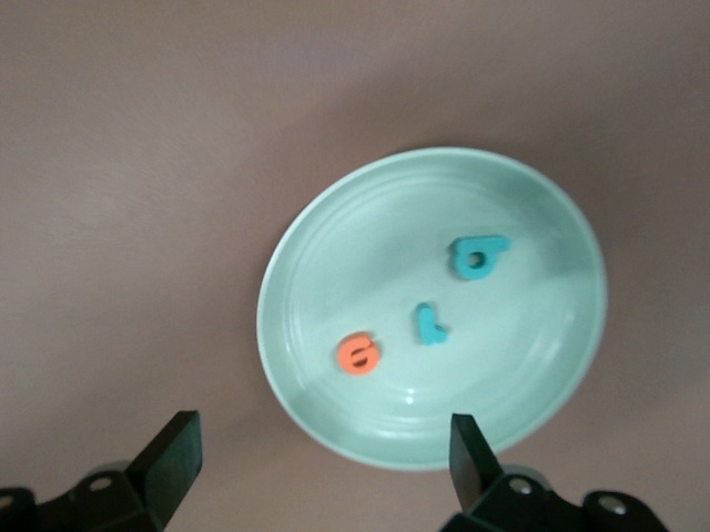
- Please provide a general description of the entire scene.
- A round, pale green plate rests on a plain brownish surface, holding two blue pieces and one orange piece that resemble letters or numerals. Two dark gripper fingers extend into view from the bottom edge of the picture.
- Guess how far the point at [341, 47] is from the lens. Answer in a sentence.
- From the viewpoint of this photo, the point at [341, 47] is 21.8 centimetres away.
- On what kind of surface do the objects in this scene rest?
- A plain brownish surface
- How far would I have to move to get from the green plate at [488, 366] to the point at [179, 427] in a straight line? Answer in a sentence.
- The straight-line distance between the green plate at [488, 366] and the point at [179, 427] is 20.2 centimetres.
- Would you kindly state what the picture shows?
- The picture shows a pale green plate with three small character-shaped pieces on it, viewed from above with two black gripper fingers in the foreground.
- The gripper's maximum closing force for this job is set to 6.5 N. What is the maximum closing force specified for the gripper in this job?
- 6.5 N
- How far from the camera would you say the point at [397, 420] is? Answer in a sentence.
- From where the picture was taken, the point at [397, 420] is about 28.4 centimetres away.
